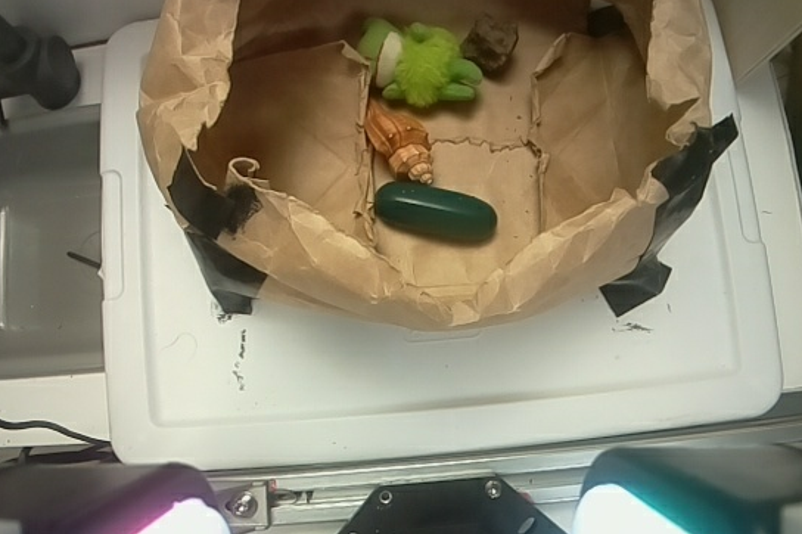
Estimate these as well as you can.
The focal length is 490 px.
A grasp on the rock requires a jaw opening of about 0.027 meters.
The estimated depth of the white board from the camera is 0.285 meters.
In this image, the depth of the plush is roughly 0.275 meters.
